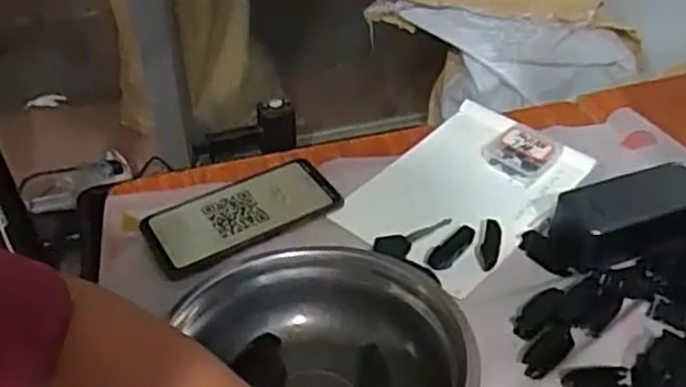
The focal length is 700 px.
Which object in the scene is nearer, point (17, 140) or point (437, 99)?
point (437, 99)

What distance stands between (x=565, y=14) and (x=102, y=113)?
1.120m

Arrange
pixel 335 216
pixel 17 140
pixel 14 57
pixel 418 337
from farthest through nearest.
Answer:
pixel 14 57 > pixel 17 140 > pixel 335 216 > pixel 418 337

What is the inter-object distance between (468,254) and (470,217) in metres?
0.041

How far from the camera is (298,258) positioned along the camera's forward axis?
0.524 metres

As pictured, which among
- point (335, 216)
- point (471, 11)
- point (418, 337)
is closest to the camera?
point (418, 337)

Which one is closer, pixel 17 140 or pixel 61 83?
pixel 17 140

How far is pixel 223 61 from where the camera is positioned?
5.217 feet

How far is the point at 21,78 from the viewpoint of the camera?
1.950m

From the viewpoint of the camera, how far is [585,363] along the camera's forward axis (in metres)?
0.501

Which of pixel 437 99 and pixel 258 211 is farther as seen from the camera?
pixel 437 99

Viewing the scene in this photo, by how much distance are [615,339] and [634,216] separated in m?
0.103

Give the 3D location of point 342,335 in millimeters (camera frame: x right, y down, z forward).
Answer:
(0, 104, 513)

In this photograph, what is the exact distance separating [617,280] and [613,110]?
24.4 centimetres

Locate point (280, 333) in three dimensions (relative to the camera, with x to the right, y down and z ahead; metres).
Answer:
(-0.046, 0.103, 0.515)

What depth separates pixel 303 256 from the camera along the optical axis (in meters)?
0.523

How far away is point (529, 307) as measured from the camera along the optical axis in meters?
0.540

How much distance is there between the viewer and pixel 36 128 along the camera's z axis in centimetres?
168.0

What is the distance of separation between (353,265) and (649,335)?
0.743 feet

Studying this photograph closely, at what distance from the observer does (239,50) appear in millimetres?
1619

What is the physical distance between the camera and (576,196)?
22.84 inches

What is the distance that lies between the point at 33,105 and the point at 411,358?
1.478 metres

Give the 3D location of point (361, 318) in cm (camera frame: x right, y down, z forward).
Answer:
(1.3, 9.1, 51.4)
